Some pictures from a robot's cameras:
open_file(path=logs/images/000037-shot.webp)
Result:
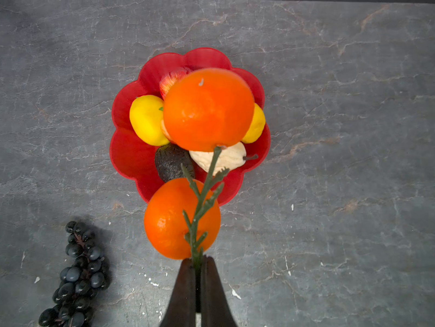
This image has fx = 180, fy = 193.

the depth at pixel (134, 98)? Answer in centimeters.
30.1 centimeters.
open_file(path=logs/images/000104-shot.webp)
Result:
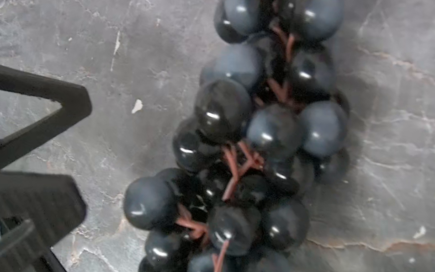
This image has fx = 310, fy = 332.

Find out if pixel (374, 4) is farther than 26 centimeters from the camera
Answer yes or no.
No.
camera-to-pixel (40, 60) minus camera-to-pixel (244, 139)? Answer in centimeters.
18.5 centimeters.
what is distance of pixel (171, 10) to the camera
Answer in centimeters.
19.8 centimeters.
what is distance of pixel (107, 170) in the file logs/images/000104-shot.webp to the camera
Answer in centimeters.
21.9 centimeters.
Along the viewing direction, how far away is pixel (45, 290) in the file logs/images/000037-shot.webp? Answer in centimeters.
27.2 centimeters.
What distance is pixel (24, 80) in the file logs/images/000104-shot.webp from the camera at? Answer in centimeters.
16.9 centimeters.
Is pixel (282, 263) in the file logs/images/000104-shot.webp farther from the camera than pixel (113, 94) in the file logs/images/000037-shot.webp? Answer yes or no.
No.
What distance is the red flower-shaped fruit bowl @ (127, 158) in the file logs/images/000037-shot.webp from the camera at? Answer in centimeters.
28.0 centimeters.
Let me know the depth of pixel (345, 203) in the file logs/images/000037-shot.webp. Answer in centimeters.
30.7 centimeters.
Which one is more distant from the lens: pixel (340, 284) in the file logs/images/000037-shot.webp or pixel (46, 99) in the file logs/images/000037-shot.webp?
Pixel (46, 99) in the file logs/images/000037-shot.webp.
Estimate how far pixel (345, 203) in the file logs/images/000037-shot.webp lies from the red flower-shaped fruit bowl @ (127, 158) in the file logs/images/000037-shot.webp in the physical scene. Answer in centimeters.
34.7 centimeters.
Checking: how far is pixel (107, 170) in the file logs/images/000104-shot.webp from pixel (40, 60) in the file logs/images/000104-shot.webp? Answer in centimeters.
13.0 centimeters.
